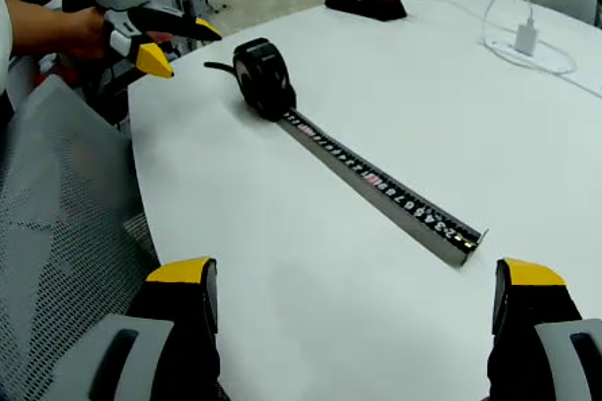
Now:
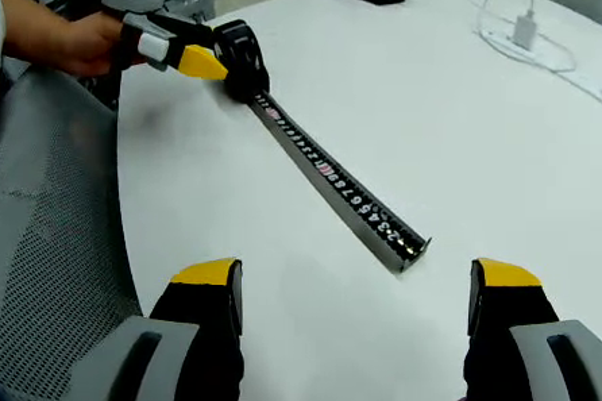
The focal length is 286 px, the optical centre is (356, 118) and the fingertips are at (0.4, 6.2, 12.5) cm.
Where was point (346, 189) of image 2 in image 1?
[397, 196]
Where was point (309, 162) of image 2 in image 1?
[355, 174]
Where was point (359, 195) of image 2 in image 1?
[411, 200]
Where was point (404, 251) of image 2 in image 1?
[462, 246]
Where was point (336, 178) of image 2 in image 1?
[386, 187]
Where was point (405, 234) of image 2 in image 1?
[461, 230]
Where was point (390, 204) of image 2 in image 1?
[438, 205]
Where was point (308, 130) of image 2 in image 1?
[346, 144]
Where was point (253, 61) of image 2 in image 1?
[281, 79]
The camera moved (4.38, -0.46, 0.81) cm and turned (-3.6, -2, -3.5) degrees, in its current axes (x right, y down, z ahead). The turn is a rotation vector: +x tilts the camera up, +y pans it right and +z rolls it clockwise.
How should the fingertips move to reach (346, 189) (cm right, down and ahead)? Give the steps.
In image 1: (397, 196)
Lens distortion: small
Corrected for the turn = (397, 196) rotated by (3.6, 2, 3.5) degrees = (402, 180)
Parallax in x = 402 − 346 = 56 px
Pixels from centre = 402 − 356 = 46 px
Depth = (focal length × move right − pixels from centre × move ahead) / parallax = (286 × 4.38 − 46 × 0.81) / 56 = (1252.68 − 37.26) / 56 = 1215.42 / 56 = 21.7 cm
Right of the camera = (x − centre x) × depth / focal length = (346 − 356) × 21.7 / 286 = -0.8 cm
Down from the camera = (y − centre y) × depth / focal length = (189 − 118) × 21.7 / 286 = 5.4 cm
Offset = (right, down, depth) − fingertips = (-0.8, 5.4, 21.7) − (0.4, 6.2, 12.5) = (-1.2, -0.8, 9.2) cm
Is that point where the fingertips would close? no
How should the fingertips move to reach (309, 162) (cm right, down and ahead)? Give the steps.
In image 1: (355, 174)
Lens distortion: small
Corrected for the turn = (355, 174) rotated by (3.6, 2, 3.5) degrees = (362, 156)
Parallax in x = 362 − 309 = 53 px
Pixels from centre = 362 − 356 = 6 px
Depth = (focal length × move right − pixels from centre × move ahead) / parallax = (286 × 4.38 − 6 × 0.81) / 53 = (1252.68 − 4.86) / 53 = 1247.82 / 53 = 23.5 cm
Right of the camera = (x − centre x) × depth / focal length = (309 − 356) × 23.5 / 286 = -3.9 cm
Down from the camera = (y − centre y) × depth / focal length = (162 − 118) × 23.5 / 286 = 3.6 cm
Offset = (right, down, depth) − fingertips = (-3.9, 3.6, 23.5) − (0.4, 6.2, 12.5) = (-4.3, -2.6, 11.0) cm
Is that point where the fingertips would close? no
